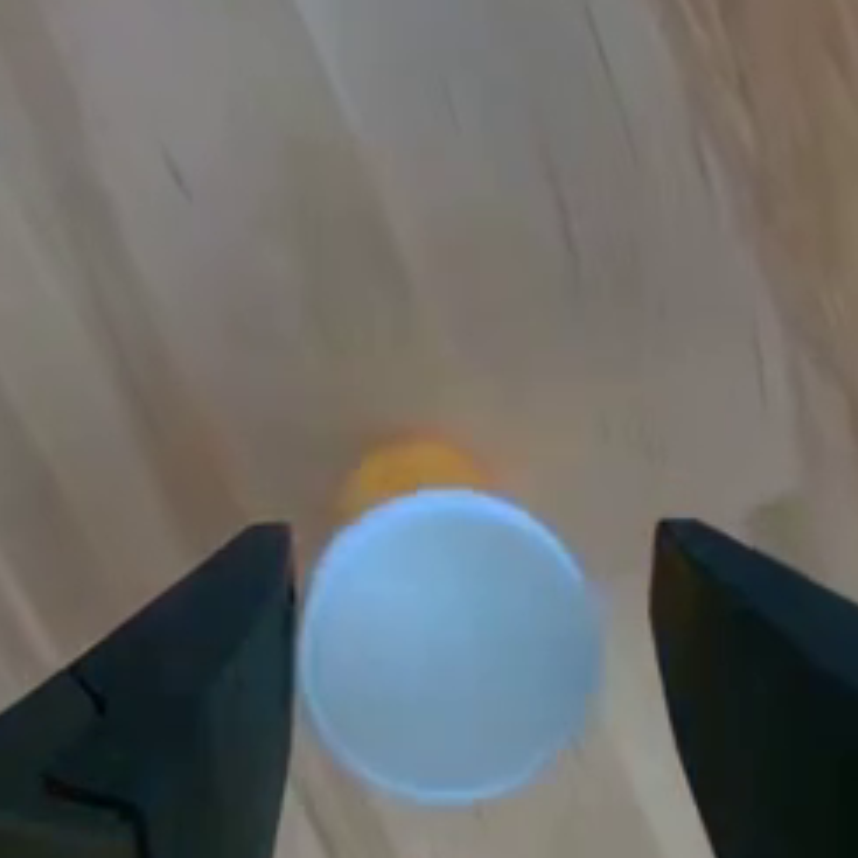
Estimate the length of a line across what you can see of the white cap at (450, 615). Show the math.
Physical size ~ 2.6 cm
Opposite edges: (450, 492), (450, 803)
Size in pixels = 803 - 492 = 311 px
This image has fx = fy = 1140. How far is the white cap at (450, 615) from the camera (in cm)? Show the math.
Depth = focal length * physical size / size in pixels = 1140 * 2.6 / 311 = 9.5 cm
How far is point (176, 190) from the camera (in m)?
0.153
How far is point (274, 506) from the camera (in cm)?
15.7
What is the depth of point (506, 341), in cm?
15.6
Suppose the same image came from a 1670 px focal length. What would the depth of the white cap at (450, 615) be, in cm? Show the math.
Depth = focal length * physical size / size in pixels = 1670 * 2.6 / 311 = 14.0 cm
